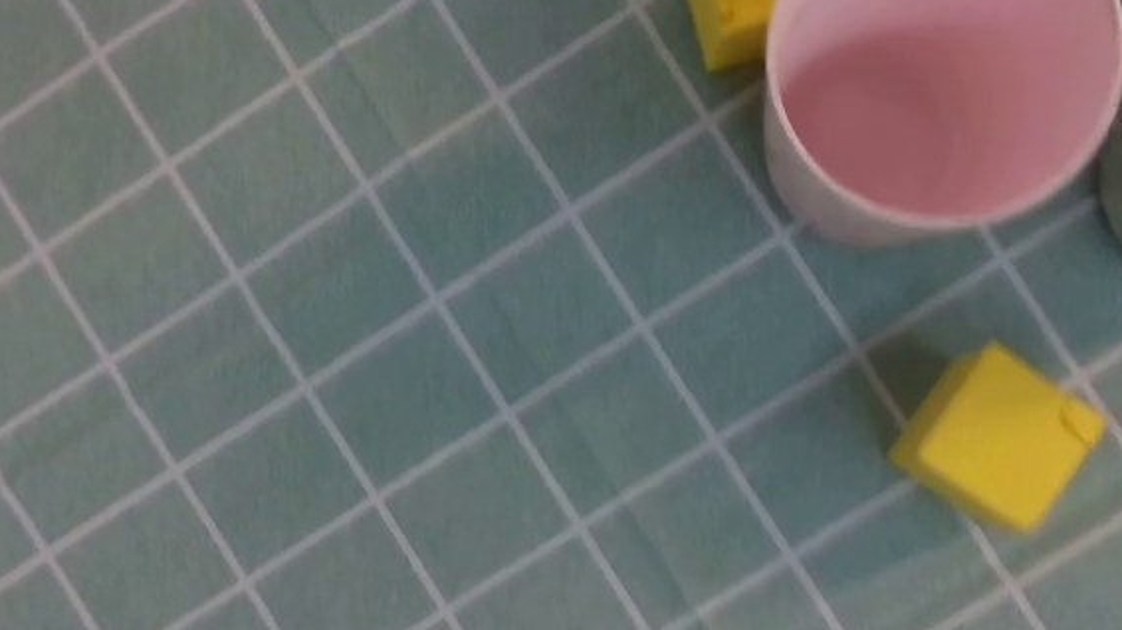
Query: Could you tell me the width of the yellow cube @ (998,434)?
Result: 1.7 in.
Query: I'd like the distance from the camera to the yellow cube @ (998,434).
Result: 12.5 in.
